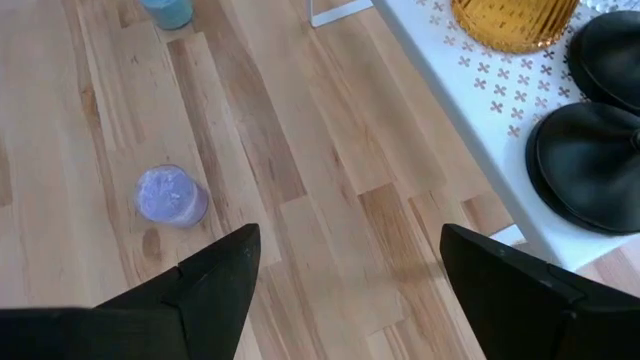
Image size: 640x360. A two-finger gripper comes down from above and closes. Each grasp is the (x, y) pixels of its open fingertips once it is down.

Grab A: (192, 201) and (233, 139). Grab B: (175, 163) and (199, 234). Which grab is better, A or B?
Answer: B

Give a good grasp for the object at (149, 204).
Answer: [[156, 234], [201, 168]]

